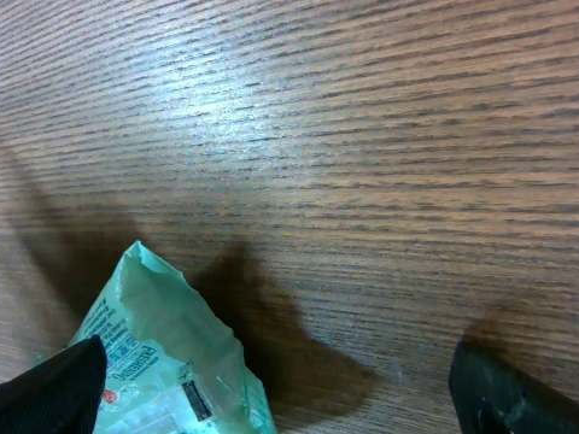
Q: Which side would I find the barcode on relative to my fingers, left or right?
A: For alignment with the barcode, the direction of travel is left.
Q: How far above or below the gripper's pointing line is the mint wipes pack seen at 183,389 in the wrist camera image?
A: Seen from the wrist camera, the mint wipes pack seen at 183,389 sits off the gripper axis vertically, at 14 millimeters down.
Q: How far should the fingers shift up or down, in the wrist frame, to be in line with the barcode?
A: To bring the jaws onto the barcode vertically in the wrist view, the gripper should travel 18 millimeters down.
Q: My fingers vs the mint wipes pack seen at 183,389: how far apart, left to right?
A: The left/right gap between the gripper fingers and the mint wipes pack seen at 183,389 measures 25 millimeters left.
